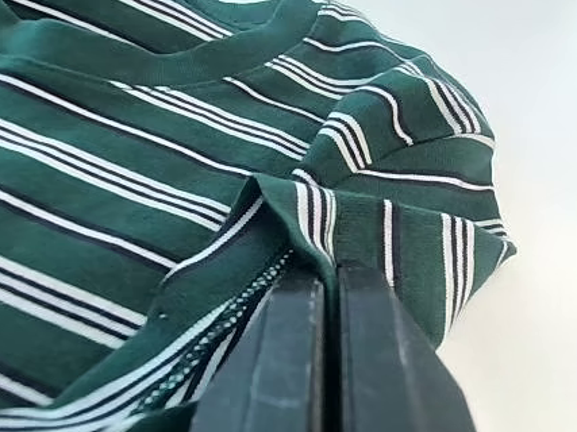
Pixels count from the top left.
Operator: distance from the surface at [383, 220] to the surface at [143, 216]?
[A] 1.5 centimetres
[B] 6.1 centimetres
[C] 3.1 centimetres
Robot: [B]
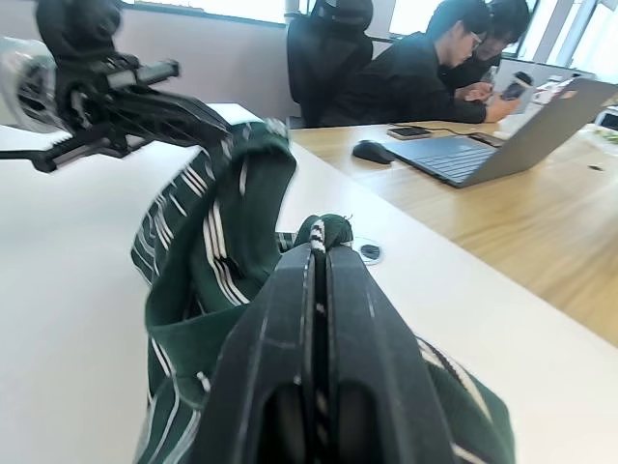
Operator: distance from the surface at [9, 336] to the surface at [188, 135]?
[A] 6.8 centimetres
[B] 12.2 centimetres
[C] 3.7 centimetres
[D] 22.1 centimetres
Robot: [D]
